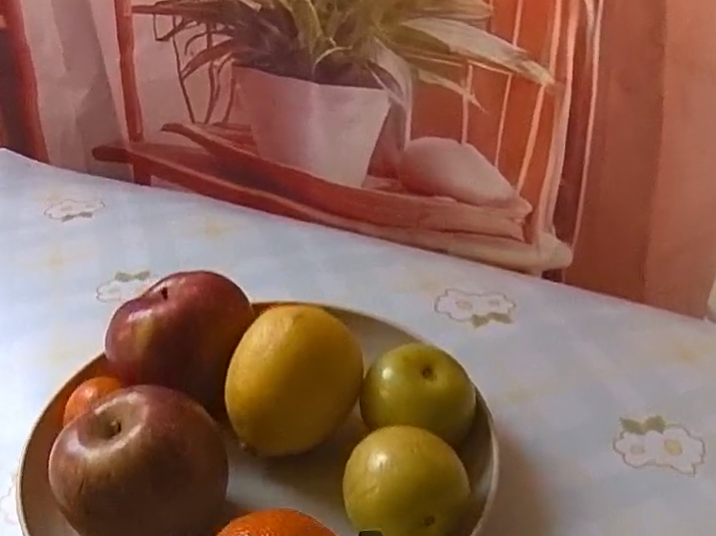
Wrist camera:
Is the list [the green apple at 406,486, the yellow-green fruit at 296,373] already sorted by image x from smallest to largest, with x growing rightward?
No.

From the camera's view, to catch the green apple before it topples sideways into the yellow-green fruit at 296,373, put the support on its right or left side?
Left.

